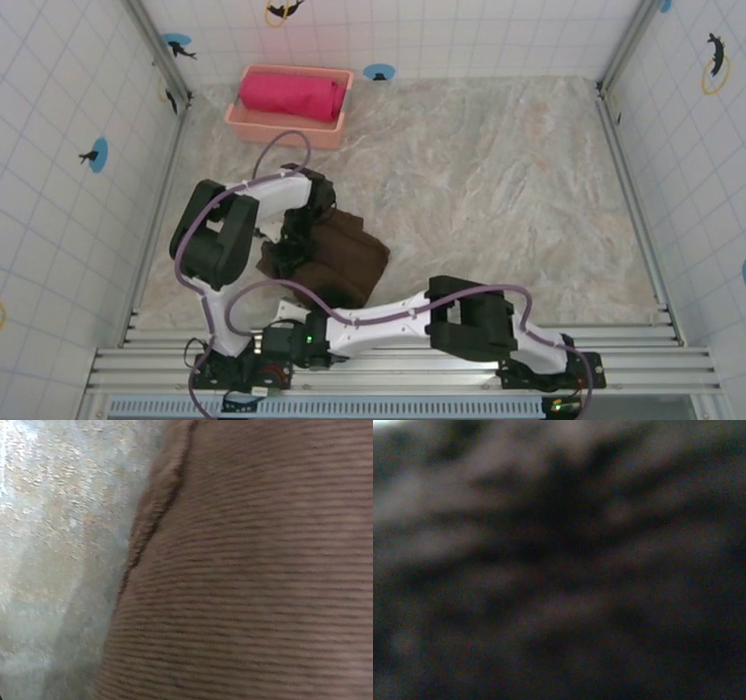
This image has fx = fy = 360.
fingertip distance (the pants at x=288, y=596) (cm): 5.1
